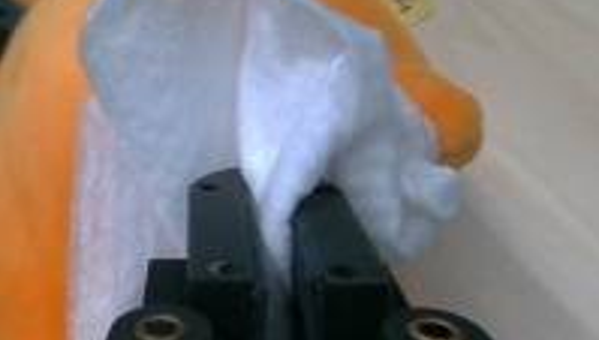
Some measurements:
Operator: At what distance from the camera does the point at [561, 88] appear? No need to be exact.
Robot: 0.23 metres
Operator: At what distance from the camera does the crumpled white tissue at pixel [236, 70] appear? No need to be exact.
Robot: 0.11 metres
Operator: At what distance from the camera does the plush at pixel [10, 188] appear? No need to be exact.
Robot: 0.10 metres
